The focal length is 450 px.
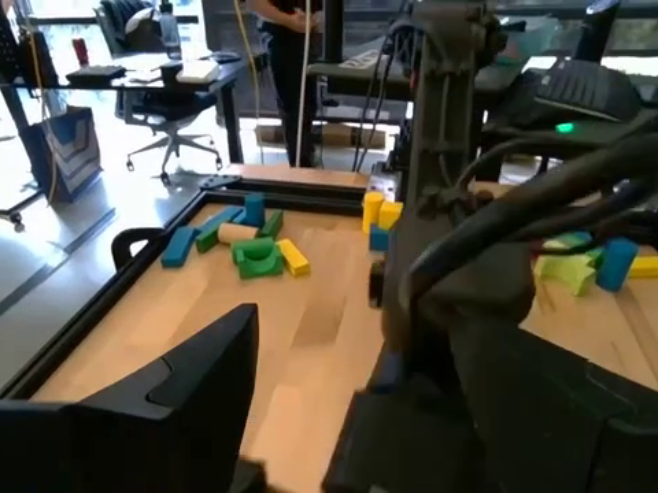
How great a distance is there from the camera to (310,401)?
431 mm

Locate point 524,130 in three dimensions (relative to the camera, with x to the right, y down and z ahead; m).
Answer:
(0.385, -0.229, 0.901)

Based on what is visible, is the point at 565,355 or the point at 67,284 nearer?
the point at 565,355

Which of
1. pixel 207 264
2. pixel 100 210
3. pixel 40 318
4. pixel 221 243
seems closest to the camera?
pixel 207 264

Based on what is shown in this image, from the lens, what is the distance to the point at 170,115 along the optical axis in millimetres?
2732

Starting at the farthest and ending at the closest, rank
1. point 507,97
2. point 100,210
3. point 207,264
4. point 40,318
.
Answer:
point 100,210 > point 40,318 > point 507,97 > point 207,264

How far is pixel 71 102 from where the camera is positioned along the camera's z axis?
2.82 m

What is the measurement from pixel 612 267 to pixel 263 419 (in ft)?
1.52

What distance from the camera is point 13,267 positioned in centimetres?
210.9

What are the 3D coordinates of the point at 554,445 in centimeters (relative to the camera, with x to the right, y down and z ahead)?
(3.5, 3.1, 7.0)

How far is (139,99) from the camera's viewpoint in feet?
9.20

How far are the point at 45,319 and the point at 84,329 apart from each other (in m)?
1.60

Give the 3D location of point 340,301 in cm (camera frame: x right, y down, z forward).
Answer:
(1.3, 7.0, 55.8)

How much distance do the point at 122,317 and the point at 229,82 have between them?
6.317 ft

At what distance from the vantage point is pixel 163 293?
0.57 metres

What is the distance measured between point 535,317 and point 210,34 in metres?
3.35

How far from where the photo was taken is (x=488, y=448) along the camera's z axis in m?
0.09

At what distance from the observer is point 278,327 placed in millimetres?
516

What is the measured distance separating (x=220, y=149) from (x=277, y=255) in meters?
2.70

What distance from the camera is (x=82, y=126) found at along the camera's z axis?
275.8 cm

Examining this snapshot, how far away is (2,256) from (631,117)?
2648 millimetres

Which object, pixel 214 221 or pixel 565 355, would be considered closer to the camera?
pixel 565 355
